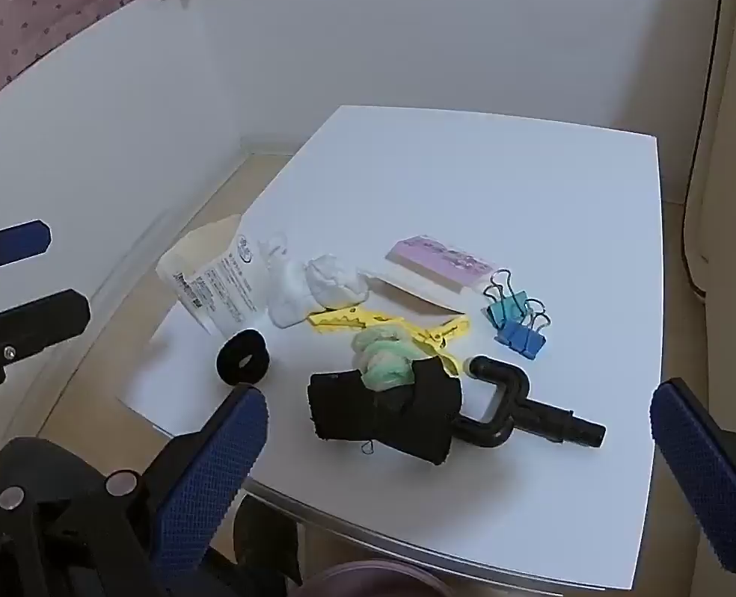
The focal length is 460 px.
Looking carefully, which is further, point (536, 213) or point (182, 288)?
point (536, 213)

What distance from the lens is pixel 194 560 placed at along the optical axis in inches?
2.91

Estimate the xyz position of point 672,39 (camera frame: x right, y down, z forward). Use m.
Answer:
(0.572, -0.502, 0.641)

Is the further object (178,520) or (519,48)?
(519,48)

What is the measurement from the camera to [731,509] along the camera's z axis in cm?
5.8

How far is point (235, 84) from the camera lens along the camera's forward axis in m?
1.255

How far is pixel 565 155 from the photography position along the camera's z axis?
0.365 metres

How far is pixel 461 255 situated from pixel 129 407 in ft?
0.870

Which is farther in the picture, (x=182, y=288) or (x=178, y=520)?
(x=182, y=288)

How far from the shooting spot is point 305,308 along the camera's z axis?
294mm

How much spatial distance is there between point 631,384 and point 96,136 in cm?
119.9

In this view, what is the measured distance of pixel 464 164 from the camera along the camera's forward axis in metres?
0.385

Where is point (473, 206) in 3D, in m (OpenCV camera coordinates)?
(0.081, -0.072, 0.347)

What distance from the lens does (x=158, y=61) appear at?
1041 mm

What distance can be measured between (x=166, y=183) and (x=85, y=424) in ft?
2.242

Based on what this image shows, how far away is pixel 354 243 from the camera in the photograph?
34.9 cm

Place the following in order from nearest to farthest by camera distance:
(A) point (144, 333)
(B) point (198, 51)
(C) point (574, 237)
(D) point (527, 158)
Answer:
(C) point (574, 237) → (D) point (527, 158) → (A) point (144, 333) → (B) point (198, 51)

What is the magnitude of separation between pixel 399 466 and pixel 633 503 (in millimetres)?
124

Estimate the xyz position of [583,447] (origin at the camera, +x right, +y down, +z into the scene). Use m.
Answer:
(0.110, 0.082, 0.215)

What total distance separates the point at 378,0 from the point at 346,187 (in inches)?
29.22

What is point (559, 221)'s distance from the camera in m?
0.318

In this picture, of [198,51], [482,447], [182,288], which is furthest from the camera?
[198,51]

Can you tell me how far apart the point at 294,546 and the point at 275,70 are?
3.738 feet
